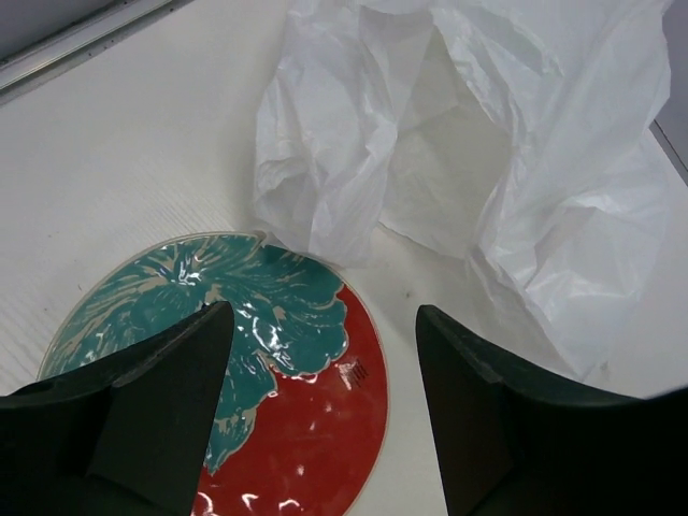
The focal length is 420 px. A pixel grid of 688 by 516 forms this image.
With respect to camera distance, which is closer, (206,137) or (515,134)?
(515,134)

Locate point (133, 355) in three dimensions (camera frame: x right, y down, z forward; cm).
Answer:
(-4.7, 2.1, 9.6)

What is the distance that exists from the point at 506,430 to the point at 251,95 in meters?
0.307

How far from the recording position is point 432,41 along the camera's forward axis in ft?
0.774

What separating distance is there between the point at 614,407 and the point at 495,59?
8.37 inches

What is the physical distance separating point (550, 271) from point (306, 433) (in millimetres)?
191

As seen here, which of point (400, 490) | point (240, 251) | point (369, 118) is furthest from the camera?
point (400, 490)

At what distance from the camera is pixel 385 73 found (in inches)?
9.60

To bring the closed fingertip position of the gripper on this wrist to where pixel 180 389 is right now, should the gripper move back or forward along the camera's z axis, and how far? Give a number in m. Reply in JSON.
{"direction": "back", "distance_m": 0.046}

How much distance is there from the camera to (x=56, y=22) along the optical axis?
0.286 m

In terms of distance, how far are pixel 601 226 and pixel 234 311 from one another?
24.1cm

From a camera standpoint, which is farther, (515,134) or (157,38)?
(157,38)

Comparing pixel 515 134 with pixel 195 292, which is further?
pixel 195 292

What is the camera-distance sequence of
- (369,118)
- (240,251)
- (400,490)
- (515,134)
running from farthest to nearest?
(400,490), (240,251), (369,118), (515,134)

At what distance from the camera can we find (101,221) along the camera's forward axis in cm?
26.8

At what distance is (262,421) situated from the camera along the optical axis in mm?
280

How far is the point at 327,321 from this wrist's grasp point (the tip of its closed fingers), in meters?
0.151

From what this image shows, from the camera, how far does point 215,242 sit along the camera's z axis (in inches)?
10.61

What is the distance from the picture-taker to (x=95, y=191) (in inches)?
10.61

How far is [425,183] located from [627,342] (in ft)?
0.944

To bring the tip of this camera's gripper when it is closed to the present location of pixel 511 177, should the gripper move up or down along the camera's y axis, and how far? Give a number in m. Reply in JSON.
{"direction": "up", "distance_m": 0.063}

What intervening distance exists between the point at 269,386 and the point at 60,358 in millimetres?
124

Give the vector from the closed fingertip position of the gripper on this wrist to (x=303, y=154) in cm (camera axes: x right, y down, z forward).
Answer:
(-1.5, -7.9, 8.9)

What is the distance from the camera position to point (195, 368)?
11.5 cm

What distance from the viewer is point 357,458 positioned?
287 millimetres

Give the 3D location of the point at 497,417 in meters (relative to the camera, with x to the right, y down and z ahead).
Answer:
(0.028, 0.027, 0.073)

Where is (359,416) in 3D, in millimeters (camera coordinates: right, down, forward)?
(14, 107, 295)
